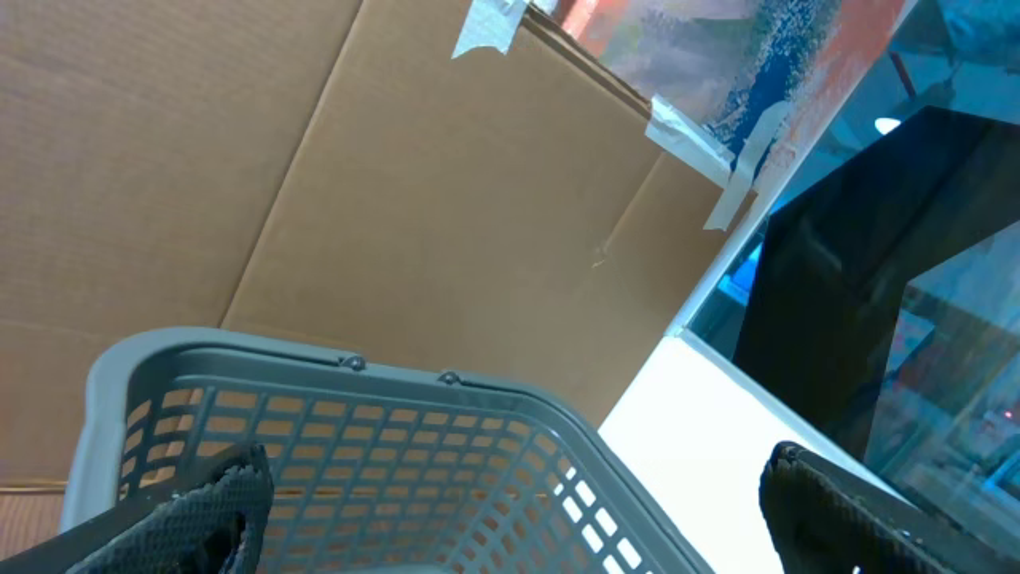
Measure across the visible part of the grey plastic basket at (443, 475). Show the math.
Actual span ≈ 43.7 cm
Edge pixels: (86, 423), (672, 523)
Apparent span = sqrt((672 - 86)^2 + (523 - 423)^2) = 594 px
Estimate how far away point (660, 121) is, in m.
0.589
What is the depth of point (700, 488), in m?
0.730
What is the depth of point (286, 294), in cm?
47.0
